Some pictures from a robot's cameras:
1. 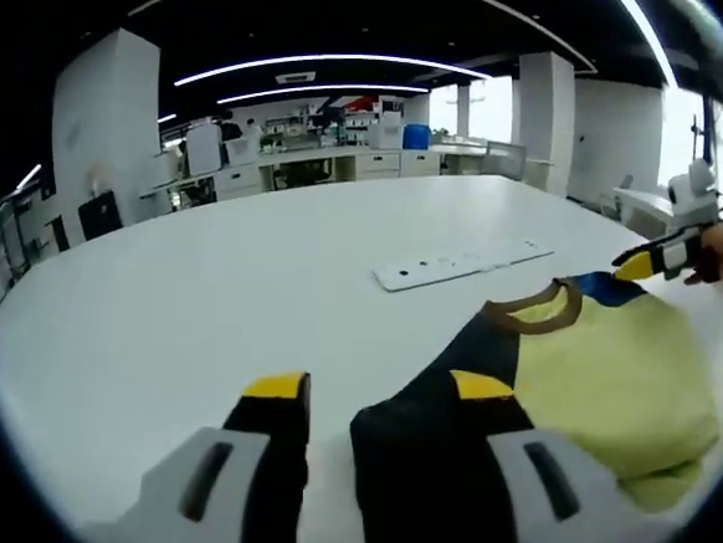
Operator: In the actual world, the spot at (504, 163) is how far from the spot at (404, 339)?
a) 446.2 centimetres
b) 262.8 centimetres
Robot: b
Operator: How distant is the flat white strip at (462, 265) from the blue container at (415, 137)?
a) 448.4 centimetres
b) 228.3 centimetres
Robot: b
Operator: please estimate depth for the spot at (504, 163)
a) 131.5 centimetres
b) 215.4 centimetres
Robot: b
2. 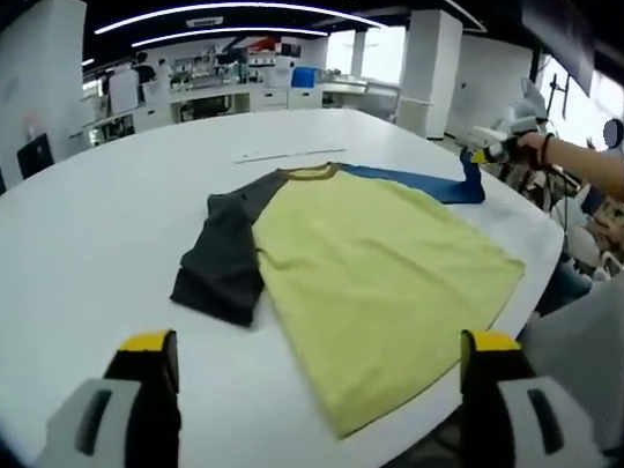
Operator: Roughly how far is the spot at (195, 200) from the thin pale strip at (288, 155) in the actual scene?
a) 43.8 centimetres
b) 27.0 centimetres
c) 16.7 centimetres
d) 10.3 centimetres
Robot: b
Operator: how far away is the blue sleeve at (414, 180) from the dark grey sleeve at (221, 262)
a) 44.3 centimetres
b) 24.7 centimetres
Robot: a
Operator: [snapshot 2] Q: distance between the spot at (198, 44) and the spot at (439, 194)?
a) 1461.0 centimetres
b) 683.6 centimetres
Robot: b
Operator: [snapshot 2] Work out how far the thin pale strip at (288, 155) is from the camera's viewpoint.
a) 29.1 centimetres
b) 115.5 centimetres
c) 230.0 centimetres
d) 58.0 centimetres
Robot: d
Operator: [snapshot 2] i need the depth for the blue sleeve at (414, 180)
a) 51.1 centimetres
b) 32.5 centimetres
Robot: a
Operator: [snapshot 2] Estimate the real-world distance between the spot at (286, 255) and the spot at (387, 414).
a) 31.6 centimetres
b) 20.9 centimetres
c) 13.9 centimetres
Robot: b
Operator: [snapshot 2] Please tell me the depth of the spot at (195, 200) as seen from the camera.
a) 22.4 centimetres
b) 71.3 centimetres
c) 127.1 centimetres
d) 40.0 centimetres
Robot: d
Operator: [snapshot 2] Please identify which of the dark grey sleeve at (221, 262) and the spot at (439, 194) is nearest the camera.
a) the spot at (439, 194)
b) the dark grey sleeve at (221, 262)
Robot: b
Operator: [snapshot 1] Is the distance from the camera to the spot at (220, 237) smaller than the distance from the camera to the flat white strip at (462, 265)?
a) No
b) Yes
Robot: a
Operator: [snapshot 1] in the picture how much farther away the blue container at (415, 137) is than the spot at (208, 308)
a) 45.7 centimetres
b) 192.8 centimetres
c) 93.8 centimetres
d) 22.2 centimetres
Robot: b
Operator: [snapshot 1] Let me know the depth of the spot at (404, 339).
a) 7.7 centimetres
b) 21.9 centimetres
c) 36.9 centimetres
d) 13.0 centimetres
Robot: b
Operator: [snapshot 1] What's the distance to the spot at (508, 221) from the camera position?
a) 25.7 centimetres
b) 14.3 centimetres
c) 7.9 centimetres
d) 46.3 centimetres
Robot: d
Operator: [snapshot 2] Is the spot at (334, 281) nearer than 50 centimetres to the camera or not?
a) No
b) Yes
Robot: b
